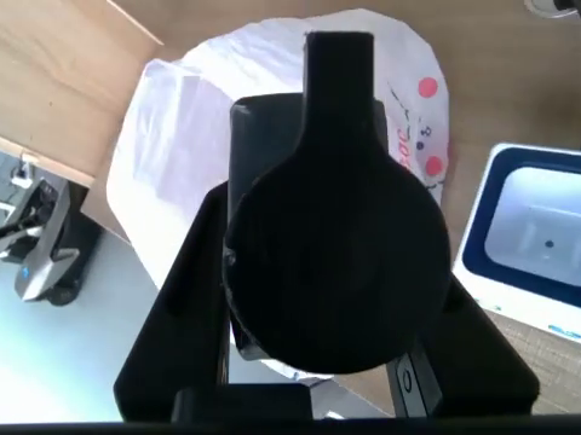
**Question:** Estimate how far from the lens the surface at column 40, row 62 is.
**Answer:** 56.6cm

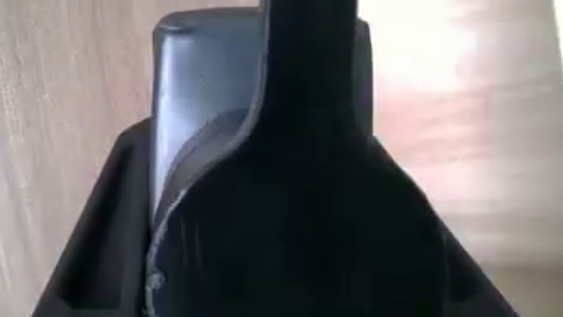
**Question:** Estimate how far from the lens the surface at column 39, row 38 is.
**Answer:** 31.3cm

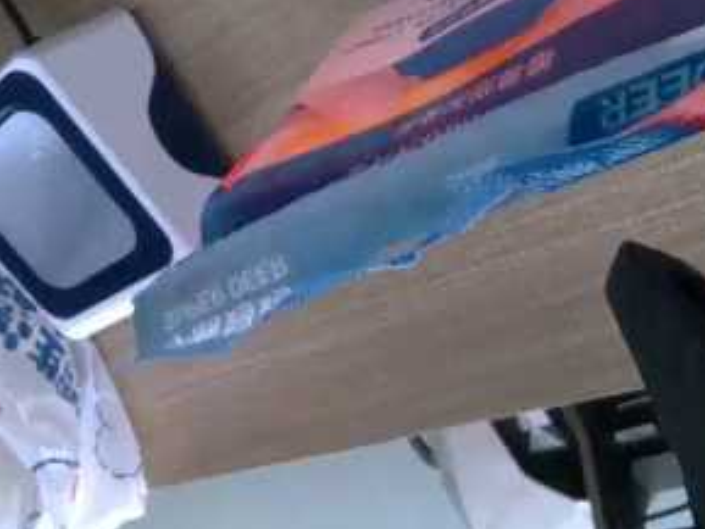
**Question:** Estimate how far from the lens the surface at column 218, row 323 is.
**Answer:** 15.4cm

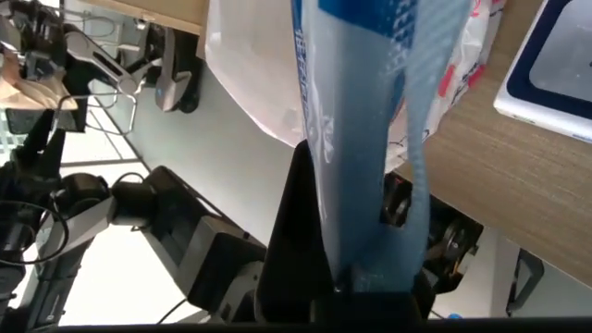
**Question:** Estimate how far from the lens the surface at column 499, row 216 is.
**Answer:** 29.5cm

